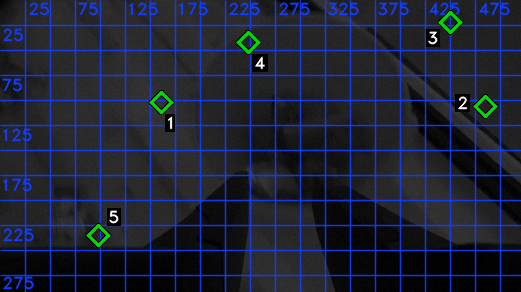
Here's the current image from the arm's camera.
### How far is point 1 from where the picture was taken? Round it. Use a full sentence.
Point 1 lies at roughly 35 cm from the camera.

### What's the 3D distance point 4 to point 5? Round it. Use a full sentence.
The distance from point 4 to point 5 is 27 cm.

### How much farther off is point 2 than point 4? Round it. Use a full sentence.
The extra depth of point 2 over point 4 is 86 cm.

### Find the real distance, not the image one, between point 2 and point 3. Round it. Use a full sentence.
Between point 2 and point 3, the distance is 37 cm.

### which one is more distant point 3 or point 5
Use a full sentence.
Of the two, point 3 and point 5, the farther is point 3.

